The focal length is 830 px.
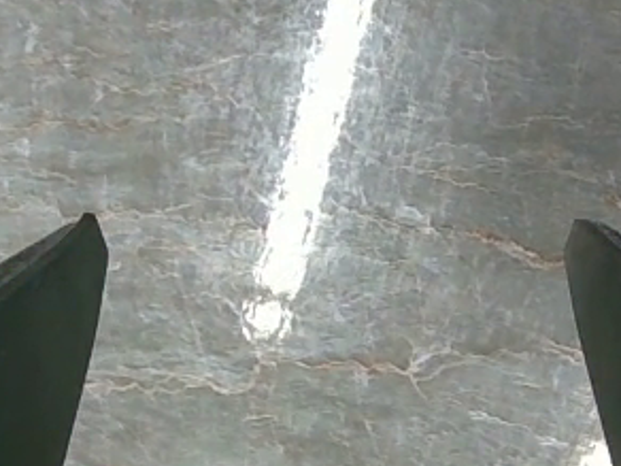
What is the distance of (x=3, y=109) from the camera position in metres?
0.302

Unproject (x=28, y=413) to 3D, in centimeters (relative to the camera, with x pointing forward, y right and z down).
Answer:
(12.0, -3.9, 2.5)

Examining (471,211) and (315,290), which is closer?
(471,211)

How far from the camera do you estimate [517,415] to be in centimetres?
26.1

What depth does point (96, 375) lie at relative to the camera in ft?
1.033

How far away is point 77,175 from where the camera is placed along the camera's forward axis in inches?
11.71

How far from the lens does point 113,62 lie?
0.923ft

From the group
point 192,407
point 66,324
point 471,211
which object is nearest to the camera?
point 66,324

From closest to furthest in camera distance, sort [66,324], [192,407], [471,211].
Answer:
1. [66,324]
2. [471,211]
3. [192,407]

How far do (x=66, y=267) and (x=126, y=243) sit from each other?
165mm

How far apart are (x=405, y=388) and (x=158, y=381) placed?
0.090 meters

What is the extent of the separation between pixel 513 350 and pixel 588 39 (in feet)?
0.314

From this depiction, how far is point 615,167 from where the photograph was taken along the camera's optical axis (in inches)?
9.16

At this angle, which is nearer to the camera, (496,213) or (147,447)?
(496,213)

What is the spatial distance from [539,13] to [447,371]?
11.3 cm

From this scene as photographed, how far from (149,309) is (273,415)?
56 mm

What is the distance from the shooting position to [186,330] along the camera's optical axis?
0.974 feet

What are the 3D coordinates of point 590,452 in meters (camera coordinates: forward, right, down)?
(0.256, 0.084, 0.065)

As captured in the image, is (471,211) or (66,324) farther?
(471,211)

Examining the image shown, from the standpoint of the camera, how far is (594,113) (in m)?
0.231

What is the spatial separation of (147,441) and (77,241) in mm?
191

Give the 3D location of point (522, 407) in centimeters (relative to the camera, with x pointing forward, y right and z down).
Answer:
(26.0, 6.5, 5.3)

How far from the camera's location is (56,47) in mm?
288
